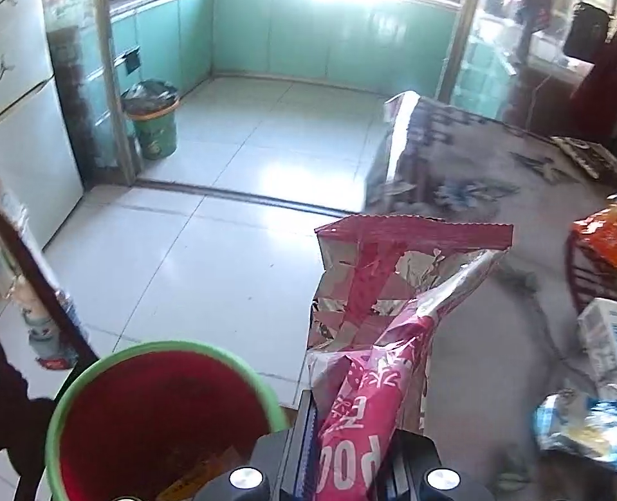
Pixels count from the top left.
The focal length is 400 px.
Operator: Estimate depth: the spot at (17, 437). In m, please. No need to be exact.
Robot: 0.40 metres
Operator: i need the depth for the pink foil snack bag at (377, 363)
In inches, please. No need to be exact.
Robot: 4 inches
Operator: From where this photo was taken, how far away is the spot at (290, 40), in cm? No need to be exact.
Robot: 241 centimetres
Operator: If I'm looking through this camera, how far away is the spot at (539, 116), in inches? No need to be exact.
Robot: 41 inches
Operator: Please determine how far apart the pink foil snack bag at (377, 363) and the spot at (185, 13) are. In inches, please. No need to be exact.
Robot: 101 inches
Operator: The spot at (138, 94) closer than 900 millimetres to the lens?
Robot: no
